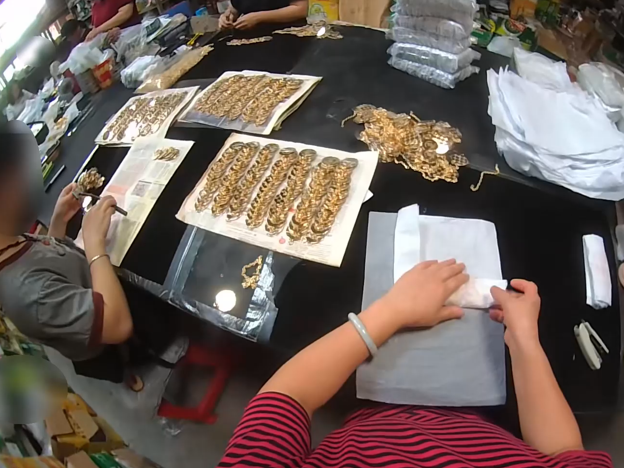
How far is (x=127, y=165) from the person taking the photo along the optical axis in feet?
2.550

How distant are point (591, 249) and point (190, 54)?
154.1cm

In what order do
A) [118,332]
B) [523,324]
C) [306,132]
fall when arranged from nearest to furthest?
[523,324], [118,332], [306,132]

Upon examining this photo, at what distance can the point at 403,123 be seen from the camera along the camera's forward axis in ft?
2.161

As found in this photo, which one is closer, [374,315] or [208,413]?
[374,315]

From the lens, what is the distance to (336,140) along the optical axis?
0.678 metres

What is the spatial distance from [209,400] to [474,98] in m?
1.427

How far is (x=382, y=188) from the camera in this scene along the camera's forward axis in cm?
58.0

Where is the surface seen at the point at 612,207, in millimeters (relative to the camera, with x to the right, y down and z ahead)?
(755, -86, 466)

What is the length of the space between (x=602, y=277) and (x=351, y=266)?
0.530 meters

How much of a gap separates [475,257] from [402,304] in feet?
0.617

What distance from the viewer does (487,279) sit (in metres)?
0.454

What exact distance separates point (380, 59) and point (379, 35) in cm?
19.5

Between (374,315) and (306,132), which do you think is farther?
(306,132)

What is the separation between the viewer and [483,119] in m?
0.680

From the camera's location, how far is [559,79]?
0.678 metres

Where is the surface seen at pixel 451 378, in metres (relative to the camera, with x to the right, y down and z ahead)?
(0.209, 0.227, 0.386)

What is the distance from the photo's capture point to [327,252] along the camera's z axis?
0.528 m

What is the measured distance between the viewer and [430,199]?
0.566 metres

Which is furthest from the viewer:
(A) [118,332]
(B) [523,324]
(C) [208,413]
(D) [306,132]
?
(C) [208,413]

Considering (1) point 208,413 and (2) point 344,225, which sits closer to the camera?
(2) point 344,225

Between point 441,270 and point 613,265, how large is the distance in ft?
1.564

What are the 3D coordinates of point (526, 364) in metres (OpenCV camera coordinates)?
(0.289, 0.181, 0.302)
